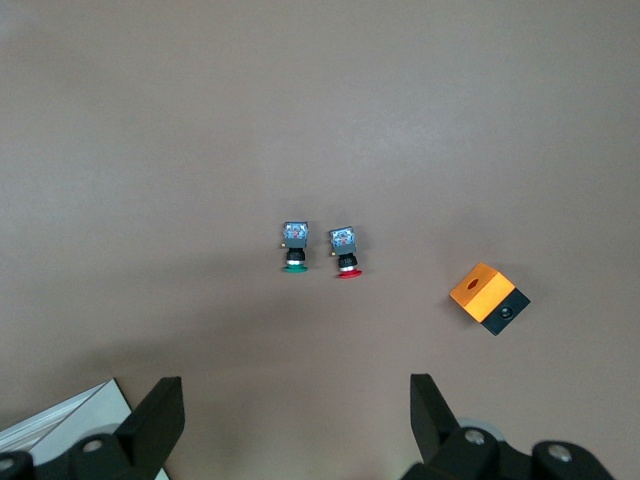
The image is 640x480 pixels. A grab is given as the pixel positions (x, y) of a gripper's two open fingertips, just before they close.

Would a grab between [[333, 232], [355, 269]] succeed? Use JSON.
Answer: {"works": false, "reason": "too_narrow"}

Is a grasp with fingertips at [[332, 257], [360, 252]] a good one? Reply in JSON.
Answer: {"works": true}

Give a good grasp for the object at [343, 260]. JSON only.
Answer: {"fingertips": [[329, 254], [361, 248]]}

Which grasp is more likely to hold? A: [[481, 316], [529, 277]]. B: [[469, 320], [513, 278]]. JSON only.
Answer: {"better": "B", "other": "finger_hits_object"}

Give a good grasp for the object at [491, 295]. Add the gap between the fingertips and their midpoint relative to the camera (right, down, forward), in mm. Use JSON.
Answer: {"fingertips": [[469, 319], [510, 277]], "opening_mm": 87, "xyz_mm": [249, 85, 575]}

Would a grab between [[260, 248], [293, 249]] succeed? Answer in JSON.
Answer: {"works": false, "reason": "finger_hits_object"}

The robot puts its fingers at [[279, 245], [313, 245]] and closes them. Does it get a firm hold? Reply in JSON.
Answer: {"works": true}

